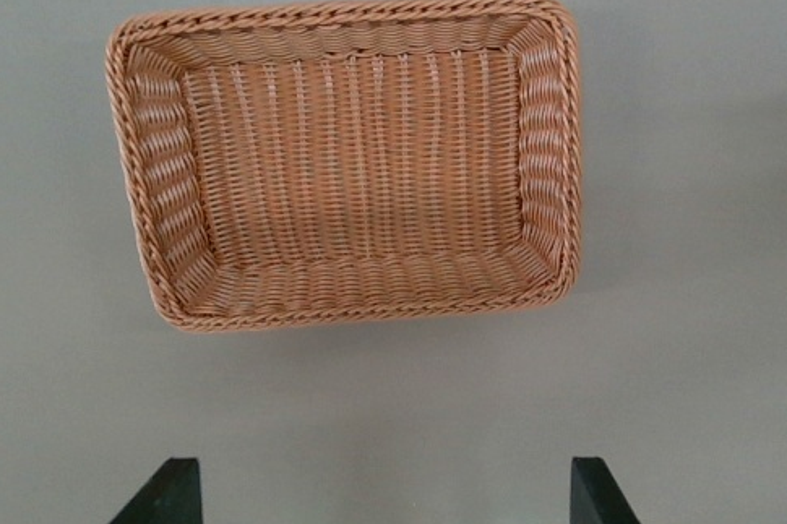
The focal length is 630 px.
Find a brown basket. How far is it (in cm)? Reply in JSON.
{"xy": [336, 161], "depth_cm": 53.3}
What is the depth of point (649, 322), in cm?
59.7
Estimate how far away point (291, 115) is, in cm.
52.0
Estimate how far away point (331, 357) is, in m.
0.583
